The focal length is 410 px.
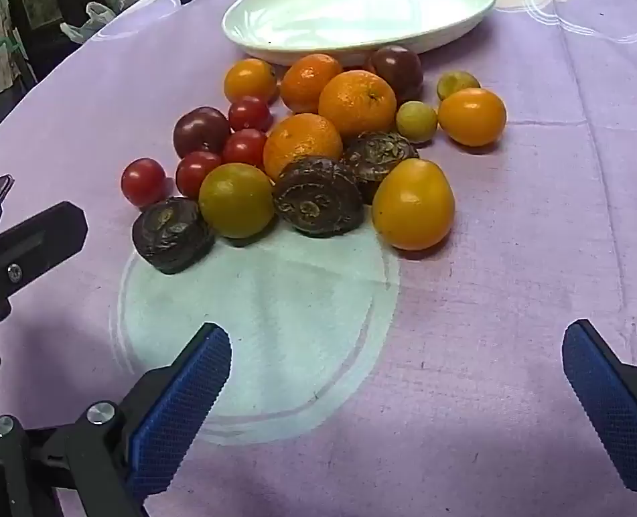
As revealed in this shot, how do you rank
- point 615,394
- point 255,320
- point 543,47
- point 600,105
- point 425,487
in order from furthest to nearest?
1. point 543,47
2. point 600,105
3. point 255,320
4. point 425,487
5. point 615,394

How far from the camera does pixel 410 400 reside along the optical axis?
0.152 meters

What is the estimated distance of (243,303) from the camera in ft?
0.647

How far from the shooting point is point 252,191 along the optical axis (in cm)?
19.9

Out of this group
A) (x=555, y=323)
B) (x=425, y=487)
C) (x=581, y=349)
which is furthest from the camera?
(x=555, y=323)

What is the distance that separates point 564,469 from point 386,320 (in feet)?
0.319

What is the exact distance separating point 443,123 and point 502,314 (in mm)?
117

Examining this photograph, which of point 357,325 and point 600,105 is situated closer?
point 357,325

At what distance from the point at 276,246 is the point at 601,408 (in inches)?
6.57

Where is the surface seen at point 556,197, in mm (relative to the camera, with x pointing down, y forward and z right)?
(-30, 188, 123)

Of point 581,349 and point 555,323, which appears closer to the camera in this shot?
point 581,349

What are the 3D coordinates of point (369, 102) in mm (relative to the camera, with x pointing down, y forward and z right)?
(-86, 215, 26)

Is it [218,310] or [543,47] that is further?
[543,47]

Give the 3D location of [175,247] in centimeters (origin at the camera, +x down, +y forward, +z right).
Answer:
(-0.4, 20.6, -7.5)

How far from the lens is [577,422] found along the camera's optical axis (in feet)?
0.414

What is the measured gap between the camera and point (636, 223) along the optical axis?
0.164m

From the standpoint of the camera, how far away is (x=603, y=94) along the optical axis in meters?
0.220

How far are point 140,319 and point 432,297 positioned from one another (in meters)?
0.148

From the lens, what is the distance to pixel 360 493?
0.447 feet

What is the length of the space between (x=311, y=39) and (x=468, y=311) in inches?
11.13

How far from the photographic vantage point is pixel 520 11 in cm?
30.2

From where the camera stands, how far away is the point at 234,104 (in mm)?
259

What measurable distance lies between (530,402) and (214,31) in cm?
44.9
